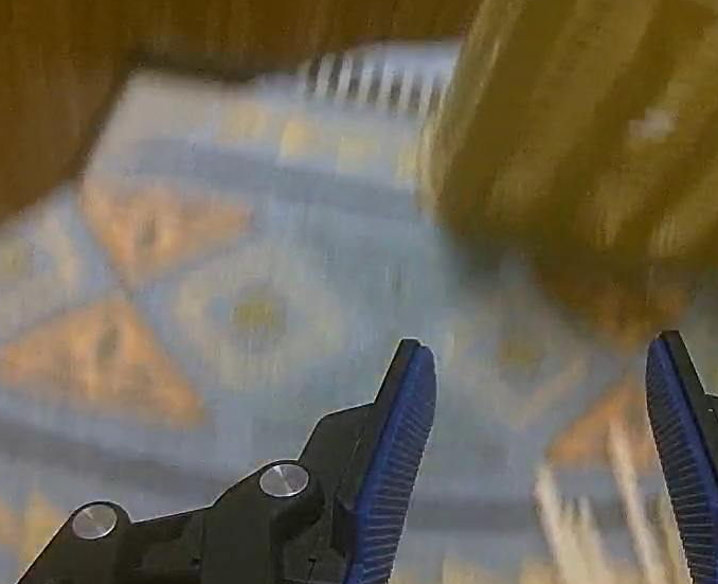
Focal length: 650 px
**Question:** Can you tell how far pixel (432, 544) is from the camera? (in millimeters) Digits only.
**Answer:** 207

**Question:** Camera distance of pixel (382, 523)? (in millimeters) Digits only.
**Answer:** 88

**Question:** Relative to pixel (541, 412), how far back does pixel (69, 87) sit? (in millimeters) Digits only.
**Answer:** 735

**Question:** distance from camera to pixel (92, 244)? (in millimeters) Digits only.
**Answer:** 240

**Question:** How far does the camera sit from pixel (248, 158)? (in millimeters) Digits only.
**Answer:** 278

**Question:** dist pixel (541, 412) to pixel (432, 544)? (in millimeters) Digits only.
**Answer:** 69

